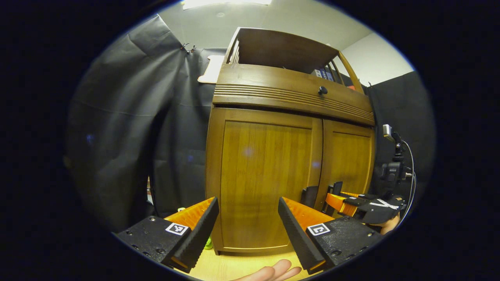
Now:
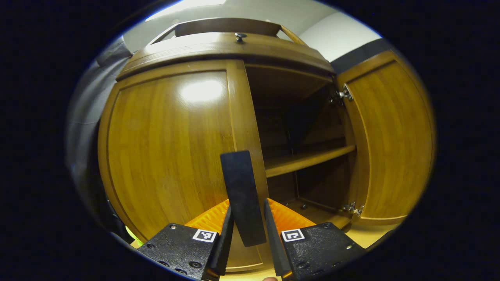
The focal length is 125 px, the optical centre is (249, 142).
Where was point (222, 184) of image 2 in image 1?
[295, 196]
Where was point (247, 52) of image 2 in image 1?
[326, 112]
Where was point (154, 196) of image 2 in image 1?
[256, 201]
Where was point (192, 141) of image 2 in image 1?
[290, 176]
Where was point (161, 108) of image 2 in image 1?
[274, 153]
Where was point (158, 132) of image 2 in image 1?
[271, 168]
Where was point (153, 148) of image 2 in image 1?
[266, 176]
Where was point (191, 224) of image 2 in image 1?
on the gripper
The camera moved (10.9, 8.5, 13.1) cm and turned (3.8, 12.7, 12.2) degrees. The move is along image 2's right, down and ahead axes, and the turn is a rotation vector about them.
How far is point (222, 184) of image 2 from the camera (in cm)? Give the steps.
Same point in image 1: (295, 196)
Lens distortion: too large to triangulate
Depth: about 12.9 cm
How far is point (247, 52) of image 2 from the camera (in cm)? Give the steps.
Same point in image 1: (326, 112)
Lens distortion: too large to triangulate
Depth: about 17.0 cm
